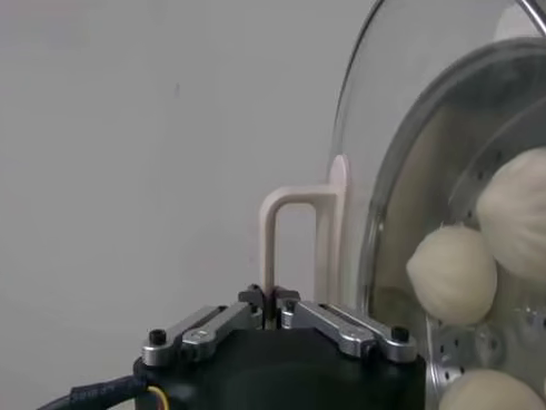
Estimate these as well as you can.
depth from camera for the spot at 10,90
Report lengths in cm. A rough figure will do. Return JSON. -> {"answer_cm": 51}
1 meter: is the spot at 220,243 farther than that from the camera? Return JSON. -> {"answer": false}
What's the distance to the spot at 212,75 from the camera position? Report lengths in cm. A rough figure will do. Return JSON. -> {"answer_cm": 51}
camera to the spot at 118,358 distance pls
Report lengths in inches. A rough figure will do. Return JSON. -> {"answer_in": 22}
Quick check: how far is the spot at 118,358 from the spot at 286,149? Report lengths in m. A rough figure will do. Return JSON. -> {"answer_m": 0.41}
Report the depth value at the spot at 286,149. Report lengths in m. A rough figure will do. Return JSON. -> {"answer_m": 0.52}
